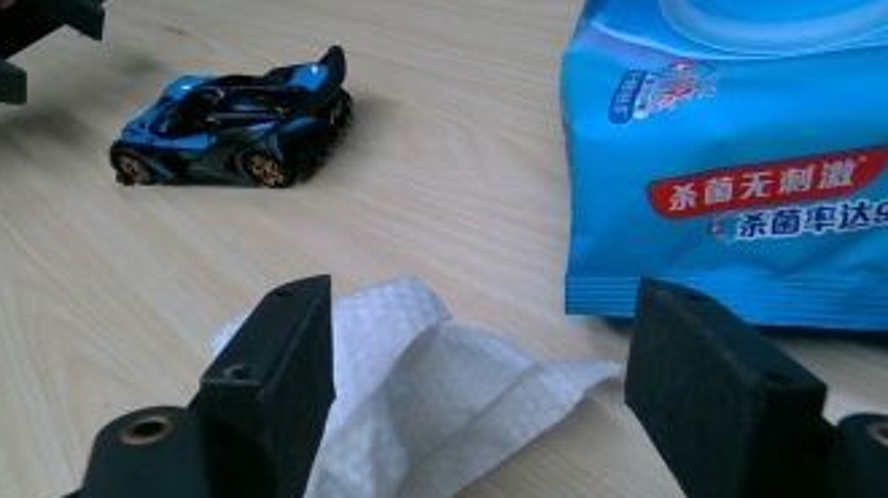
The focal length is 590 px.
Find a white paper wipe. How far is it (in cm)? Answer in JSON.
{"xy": [450, 399], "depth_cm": 15.6}
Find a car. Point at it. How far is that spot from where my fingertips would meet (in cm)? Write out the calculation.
Where the fingertips would meet: pixel (470, 308), depth ~ 11.2 cm
Car: pixel (232, 130), depth ~ 27.4 cm
Forward = object depth - fingertip depth = 27.4 - 11.2 = 16.2 cm
Right of the fingertips ~ -9.9 cm
Down from the fingertips ~ -7.4 cm
Distance = sqrt(forward**2 + right**2 + down**2) = sqrt(16.2**2 + (-9.9)**2 + (-7.4)**2) = 20.4 cm
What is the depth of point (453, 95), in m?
0.290
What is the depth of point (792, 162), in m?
0.133
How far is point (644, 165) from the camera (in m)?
0.143
